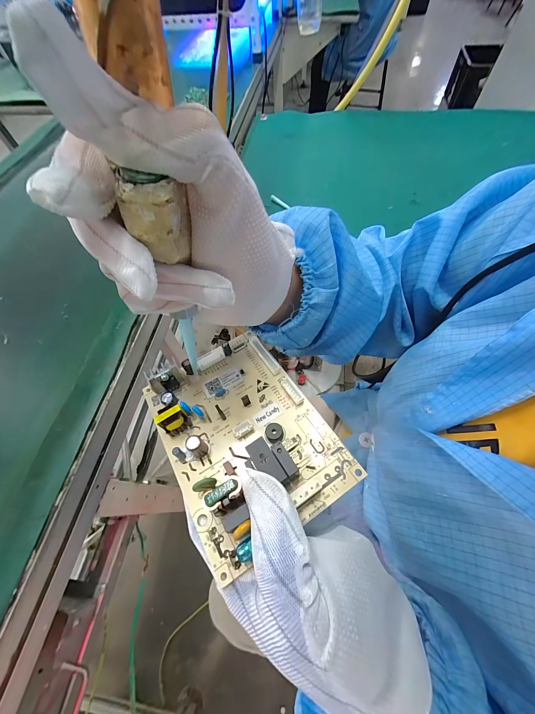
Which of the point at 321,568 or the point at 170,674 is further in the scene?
the point at 170,674

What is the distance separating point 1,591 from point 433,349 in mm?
405

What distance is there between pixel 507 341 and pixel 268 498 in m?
0.16

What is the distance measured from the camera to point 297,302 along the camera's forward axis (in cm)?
18.5

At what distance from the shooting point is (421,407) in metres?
0.21

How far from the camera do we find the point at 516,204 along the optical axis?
0.626ft

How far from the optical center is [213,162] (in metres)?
0.09

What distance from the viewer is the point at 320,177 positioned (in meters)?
0.79

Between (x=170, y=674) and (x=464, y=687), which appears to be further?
(x=170, y=674)

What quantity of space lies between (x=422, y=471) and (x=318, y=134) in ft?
2.67

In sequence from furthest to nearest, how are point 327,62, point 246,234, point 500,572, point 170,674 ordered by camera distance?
point 327,62
point 170,674
point 500,572
point 246,234

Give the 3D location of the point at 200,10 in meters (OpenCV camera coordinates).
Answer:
(-0.181, -0.943, 0.722)

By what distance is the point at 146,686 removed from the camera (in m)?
0.76

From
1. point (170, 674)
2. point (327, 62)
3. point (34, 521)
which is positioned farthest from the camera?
point (327, 62)

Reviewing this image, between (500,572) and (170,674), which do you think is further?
(170,674)

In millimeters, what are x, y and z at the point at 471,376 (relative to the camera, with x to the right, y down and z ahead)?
(138, 13, 179)

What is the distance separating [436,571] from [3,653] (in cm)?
33.8

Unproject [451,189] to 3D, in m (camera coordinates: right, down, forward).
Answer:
(0.645, -0.586, 0.929)

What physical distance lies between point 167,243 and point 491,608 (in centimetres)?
24.4

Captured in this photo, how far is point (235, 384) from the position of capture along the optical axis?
0.664 ft

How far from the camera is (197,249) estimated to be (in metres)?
0.13

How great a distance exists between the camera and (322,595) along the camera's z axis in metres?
0.12

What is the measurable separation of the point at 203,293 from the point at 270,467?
0.336 feet
